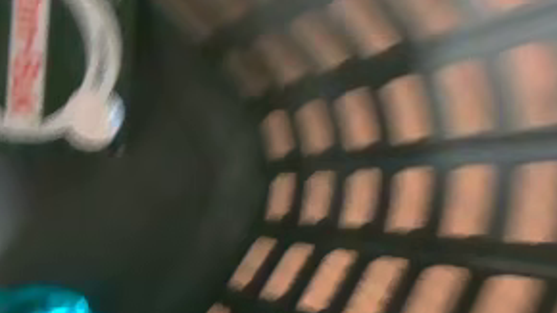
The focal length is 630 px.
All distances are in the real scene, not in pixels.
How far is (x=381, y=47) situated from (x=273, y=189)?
87mm

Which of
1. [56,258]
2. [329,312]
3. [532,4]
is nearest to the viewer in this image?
[532,4]

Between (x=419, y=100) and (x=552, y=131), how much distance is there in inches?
1.72

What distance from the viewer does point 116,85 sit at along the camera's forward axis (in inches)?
8.56

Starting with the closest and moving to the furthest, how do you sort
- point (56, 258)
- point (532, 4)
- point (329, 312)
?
point (532, 4) → point (329, 312) → point (56, 258)

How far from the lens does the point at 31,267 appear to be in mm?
219

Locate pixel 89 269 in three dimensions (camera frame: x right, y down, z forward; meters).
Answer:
(-0.066, 0.041, 0.228)

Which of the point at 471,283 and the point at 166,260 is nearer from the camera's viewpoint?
the point at 471,283

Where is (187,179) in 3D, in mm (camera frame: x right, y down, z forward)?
(-34, 9, 246)

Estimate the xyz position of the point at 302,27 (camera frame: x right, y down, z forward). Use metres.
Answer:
(0.008, -0.040, 0.201)

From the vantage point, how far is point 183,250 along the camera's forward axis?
9.66 inches

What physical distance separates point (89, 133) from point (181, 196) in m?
0.047

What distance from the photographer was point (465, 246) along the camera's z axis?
165 millimetres

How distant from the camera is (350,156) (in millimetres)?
216

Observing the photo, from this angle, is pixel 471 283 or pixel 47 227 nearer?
pixel 471 283

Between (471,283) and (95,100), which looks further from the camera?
(95,100)

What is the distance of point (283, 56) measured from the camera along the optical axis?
0.717ft

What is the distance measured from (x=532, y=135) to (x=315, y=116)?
0.088 m

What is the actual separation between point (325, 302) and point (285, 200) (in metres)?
0.059

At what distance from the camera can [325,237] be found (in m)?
0.215

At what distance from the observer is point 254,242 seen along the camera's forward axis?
246mm

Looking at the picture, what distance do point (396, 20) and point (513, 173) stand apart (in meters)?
0.054

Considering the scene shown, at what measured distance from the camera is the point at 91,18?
215 mm
